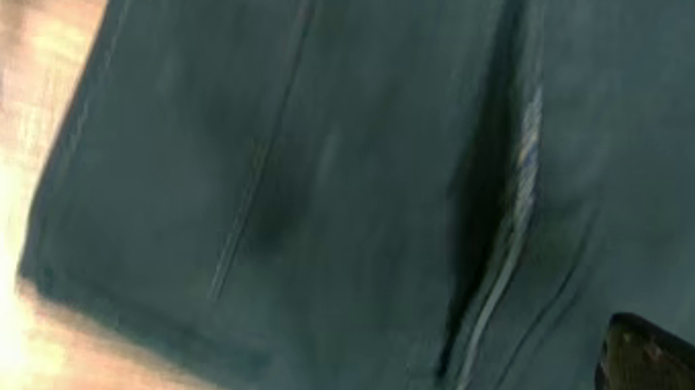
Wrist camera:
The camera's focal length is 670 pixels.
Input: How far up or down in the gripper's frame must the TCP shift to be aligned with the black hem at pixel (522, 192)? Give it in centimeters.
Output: down by 3.3 cm
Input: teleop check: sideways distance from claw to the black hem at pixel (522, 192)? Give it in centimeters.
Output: right by 6.9 cm
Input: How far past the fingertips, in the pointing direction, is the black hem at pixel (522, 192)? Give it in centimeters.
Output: approx. 9.1 cm
